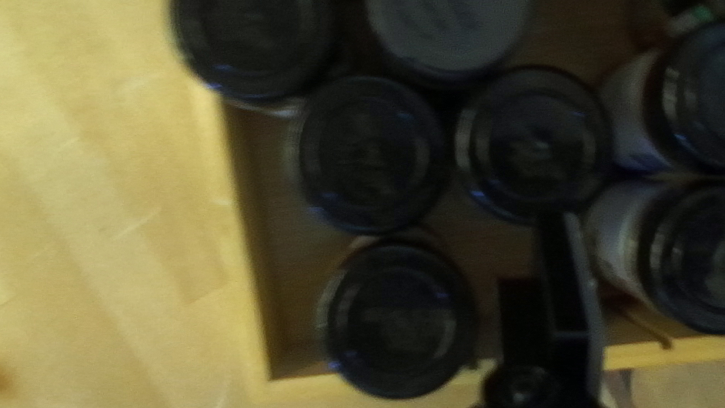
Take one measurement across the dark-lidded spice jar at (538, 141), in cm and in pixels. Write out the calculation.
True size ≈ 4.2 cm
Opposite edges: (456, 162), (607, 124)
Apparent size = √((607 − 456)² + (162 − 124)²) = 156 px
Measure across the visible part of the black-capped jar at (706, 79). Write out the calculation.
True size ≈ 4.1 cm
Opposite edges: (706, 25), (706, 172)
Apparent size = 172 − 25 = 147 px
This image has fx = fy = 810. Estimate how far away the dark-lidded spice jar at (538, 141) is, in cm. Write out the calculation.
Distance = focal length × true size ÷ apparent size = 810 × 4.2 ÷ 156 = 21.8 cm
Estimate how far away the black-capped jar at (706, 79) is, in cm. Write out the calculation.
Distance = focal length × true size ÷ apparent size = 810 × 4.1 ÷ 147 = 22.6 cm
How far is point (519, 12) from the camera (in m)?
0.211
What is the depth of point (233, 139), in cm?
27.4
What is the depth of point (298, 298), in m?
0.319
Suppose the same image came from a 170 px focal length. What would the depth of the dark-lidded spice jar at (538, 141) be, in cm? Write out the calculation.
Distance = focal length × true size ÷ apparent size = 170 × 4.2 ÷ 156 = 4.6 cm
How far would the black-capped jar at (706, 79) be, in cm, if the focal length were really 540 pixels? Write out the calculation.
Distance = focal length × true size ÷ apparent size = 540 × 4.1 ÷ 147 = 15.1 cm
